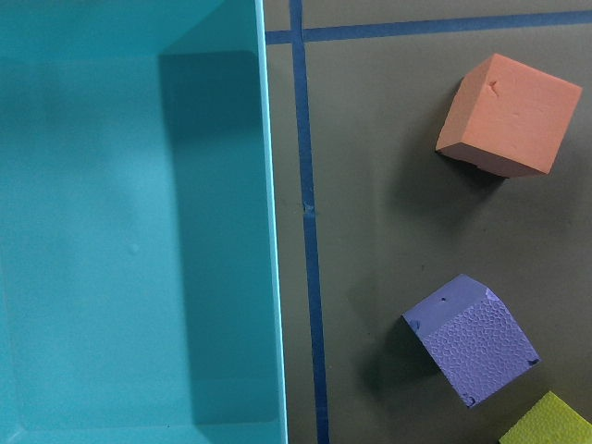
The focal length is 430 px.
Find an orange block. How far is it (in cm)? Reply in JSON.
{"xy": [511, 113], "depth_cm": 28.0}
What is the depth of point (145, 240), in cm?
34.7
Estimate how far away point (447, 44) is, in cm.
33.1
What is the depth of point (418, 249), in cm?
34.6
